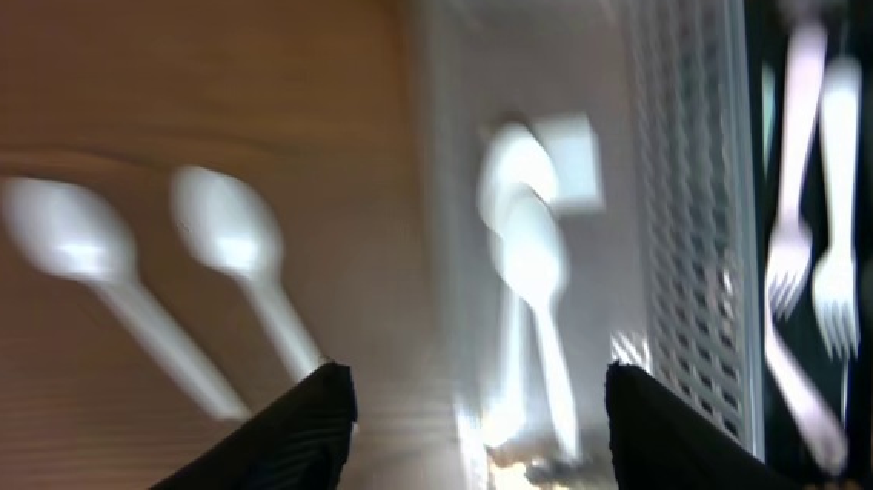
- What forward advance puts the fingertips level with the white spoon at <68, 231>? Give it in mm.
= 165
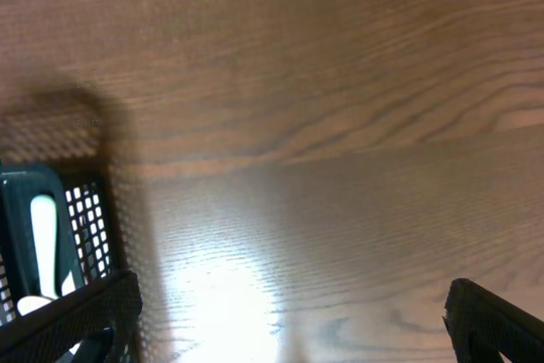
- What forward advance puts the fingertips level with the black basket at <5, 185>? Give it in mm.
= 215
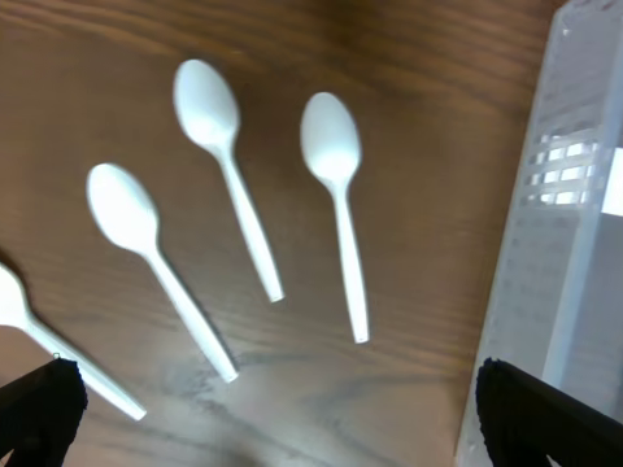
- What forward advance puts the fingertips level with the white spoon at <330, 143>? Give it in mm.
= 203
